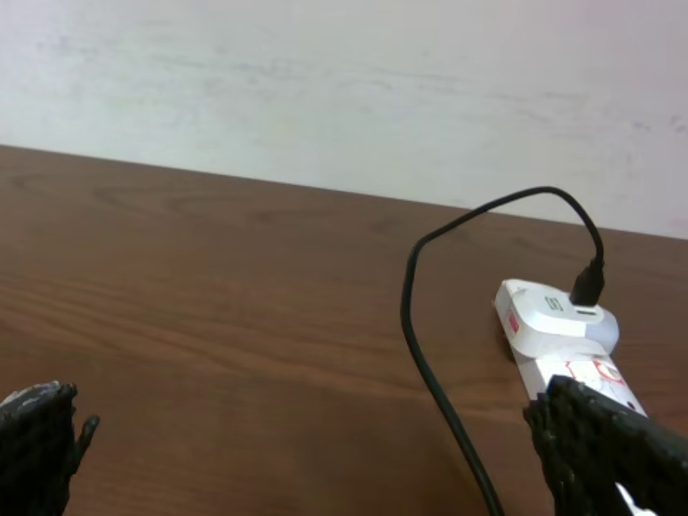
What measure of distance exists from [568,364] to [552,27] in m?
0.361

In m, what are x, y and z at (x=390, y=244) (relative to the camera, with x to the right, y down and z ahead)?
(0.048, -0.015, 0.507)

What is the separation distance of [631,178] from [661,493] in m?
0.600

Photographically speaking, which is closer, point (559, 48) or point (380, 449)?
point (380, 449)

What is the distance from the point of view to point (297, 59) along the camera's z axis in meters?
0.532

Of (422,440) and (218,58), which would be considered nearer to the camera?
(422,440)

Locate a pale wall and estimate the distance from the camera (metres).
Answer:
(270, 86), 0.549 metres

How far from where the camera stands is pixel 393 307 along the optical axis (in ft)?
1.356

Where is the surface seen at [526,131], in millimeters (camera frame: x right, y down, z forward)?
(209, -147, 559)

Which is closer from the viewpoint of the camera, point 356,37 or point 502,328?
point 502,328

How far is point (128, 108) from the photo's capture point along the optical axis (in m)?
0.570

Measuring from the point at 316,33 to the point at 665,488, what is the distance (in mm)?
536

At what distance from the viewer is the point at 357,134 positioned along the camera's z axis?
0.572 metres

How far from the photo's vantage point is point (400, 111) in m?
0.555

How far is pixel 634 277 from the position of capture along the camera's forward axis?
1.701 ft

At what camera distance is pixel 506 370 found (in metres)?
0.364

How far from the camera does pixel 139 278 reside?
39.4cm

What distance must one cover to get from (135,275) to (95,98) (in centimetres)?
31.0
